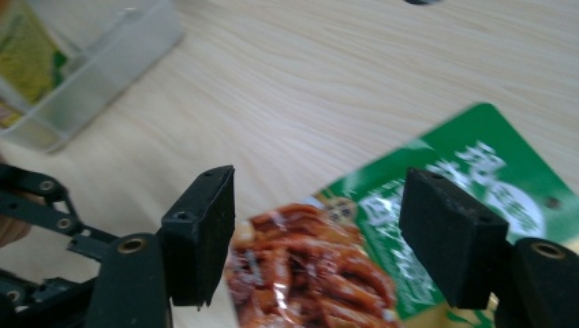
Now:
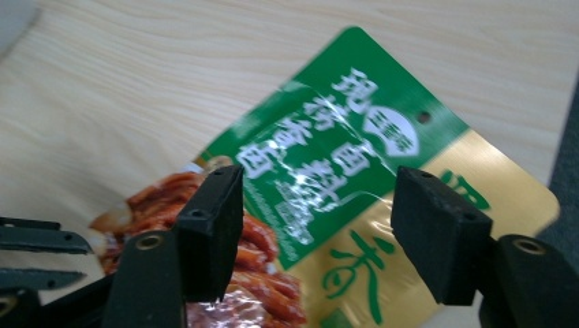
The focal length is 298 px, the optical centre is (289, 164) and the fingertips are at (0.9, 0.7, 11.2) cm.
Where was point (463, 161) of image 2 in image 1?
out of view
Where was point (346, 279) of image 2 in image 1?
out of view
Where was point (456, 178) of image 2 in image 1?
out of view
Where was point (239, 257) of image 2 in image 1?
[356, 297]
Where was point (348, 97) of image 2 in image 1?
[472, 167]
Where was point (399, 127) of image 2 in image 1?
[524, 207]
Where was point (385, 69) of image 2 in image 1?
[515, 147]
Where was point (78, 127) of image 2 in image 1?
[208, 143]
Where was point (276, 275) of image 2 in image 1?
[392, 323]
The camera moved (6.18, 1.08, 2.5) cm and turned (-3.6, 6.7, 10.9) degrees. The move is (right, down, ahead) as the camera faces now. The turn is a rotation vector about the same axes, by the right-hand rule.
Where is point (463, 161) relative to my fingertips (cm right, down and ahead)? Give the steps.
Same point in image 1: out of view, so can't triangulate
Estimated depth ≈ 16.6 cm
Right of the camera = (x − centre x) × depth / focal length = (463 − 289) × 16.6 / 298 = 9.7 cm
Down from the camera = (y − centre y) × depth / focal length = (161 − 164) × 16.6 / 298 = -0.2 cm
From the fingertips = (right, down, depth) − fingertips = (9.7, -0.2, 16.6) − (0.9, 0.7, 11.2) = (8.8, -0.9, 5.4) cm
Between the fingers? no
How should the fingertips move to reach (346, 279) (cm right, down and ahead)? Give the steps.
Same point in image 1: out of view, so can't triangulate
Estimated depth ≈ 15.6 cm
Right of the camera = (x − centre x) × depth / focal length = (346 − 289) × 15.6 / 298 = 3.0 cm
Down from the camera = (y − centre y) × depth / focal length = (279 − 164) × 15.6 / 298 = 6.0 cm
From the fingertips = (right, down, depth) − fingertips = (3.0, 6.0, 15.6) − (0.9, 0.7, 11.2) = (2.1, 5.3, 4.4) cm
Between the fingers? no
